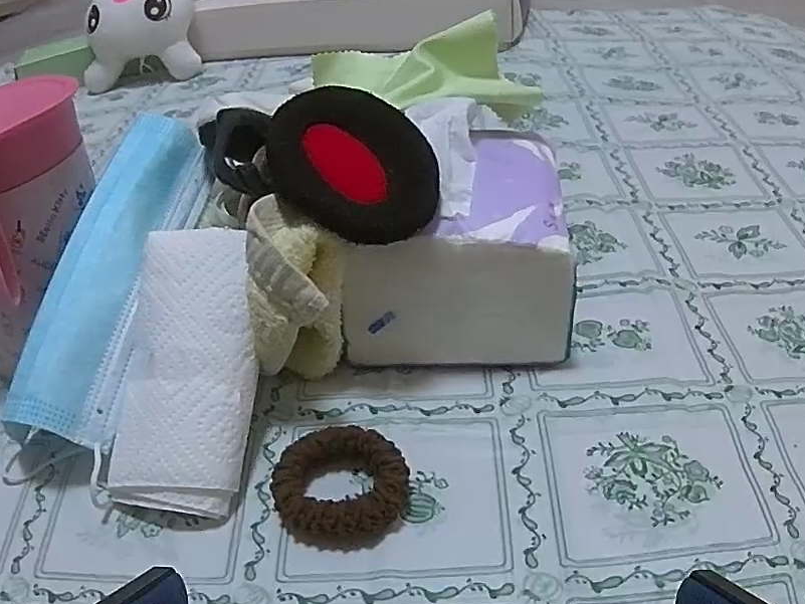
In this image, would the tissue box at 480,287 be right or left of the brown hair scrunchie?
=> right
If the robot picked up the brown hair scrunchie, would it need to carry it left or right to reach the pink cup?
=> left
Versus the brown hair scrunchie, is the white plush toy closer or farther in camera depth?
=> farther
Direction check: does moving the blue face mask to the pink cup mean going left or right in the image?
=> left
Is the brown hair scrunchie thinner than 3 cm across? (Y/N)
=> N
